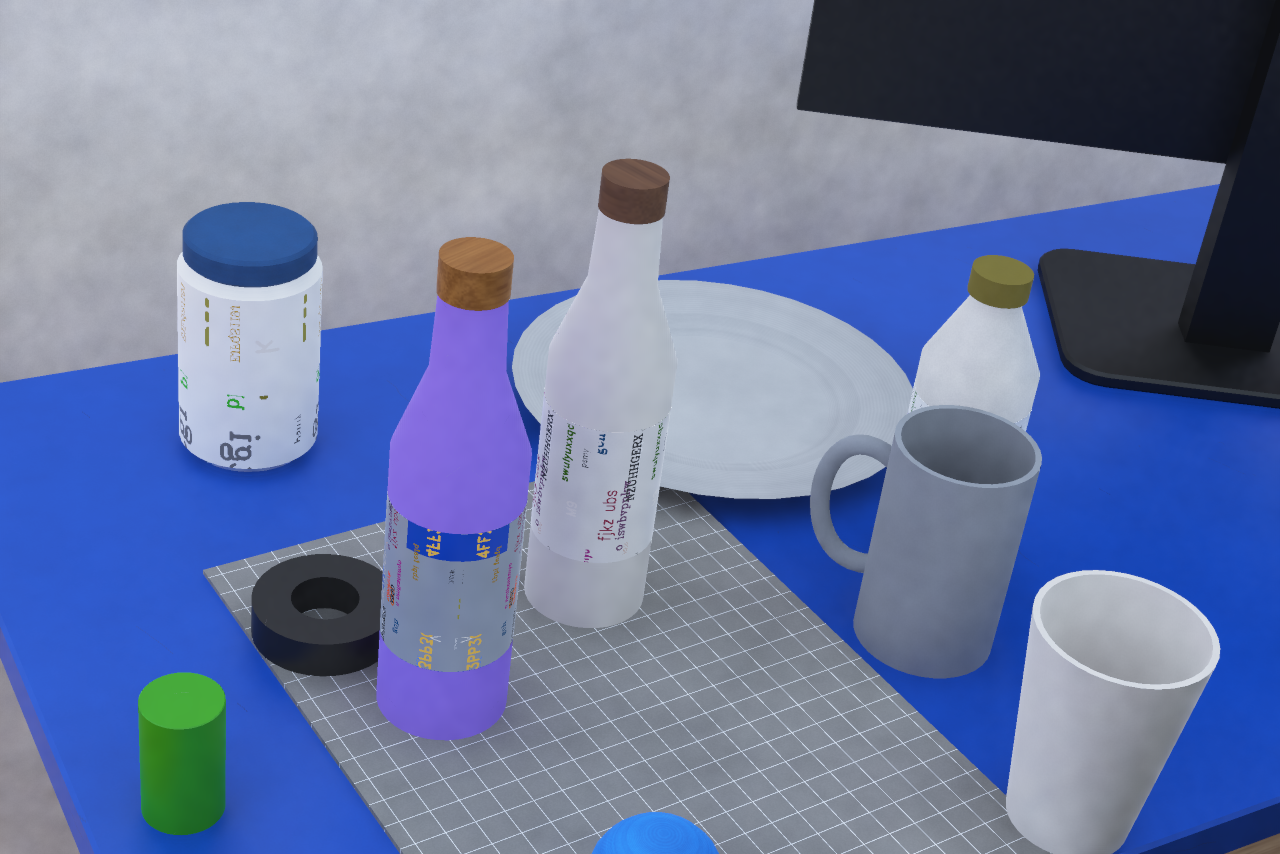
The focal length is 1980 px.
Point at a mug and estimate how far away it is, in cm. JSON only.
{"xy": [935, 535], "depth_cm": 92.6}
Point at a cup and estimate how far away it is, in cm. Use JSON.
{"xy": [1095, 718], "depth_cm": 81.8}
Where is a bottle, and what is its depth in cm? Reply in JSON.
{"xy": [605, 416], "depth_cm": 90.0}
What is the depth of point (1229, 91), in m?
1.20
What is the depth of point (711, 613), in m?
0.99
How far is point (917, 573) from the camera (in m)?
0.94
